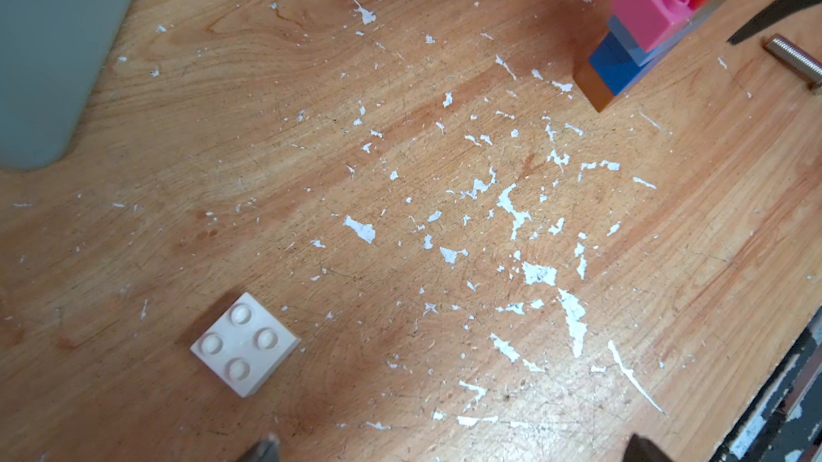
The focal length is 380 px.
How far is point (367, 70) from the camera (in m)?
0.25
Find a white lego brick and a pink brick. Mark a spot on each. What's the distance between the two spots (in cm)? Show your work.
White lego brick: pixel (247, 341), depth ≈ 17.4 cm
Pink brick: pixel (650, 5), depth ≈ 18.5 cm
Difference in the image plane ≈ 24.3 cm
Depth difference = 18.5 - 17.4 = 1.1 cm
Total distance = √(difference in the image plane² + depth difference²) = √(24.3² + 1.1²) = 24.3 cm
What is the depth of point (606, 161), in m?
0.27
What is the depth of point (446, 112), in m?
0.25
